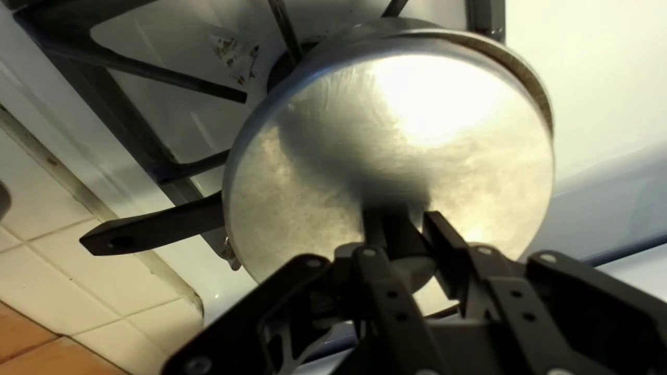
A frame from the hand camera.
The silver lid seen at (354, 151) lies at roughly 152 millimetres from the camera.
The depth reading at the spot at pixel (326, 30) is 251 millimetres.
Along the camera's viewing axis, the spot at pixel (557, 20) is 259 millimetres out.
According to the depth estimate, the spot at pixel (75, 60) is 216 millimetres from the camera.
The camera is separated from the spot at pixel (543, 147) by 162 millimetres.
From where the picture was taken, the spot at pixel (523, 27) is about 259 millimetres away.
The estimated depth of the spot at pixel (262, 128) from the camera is 144 millimetres.
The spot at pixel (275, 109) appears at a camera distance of 141 millimetres.
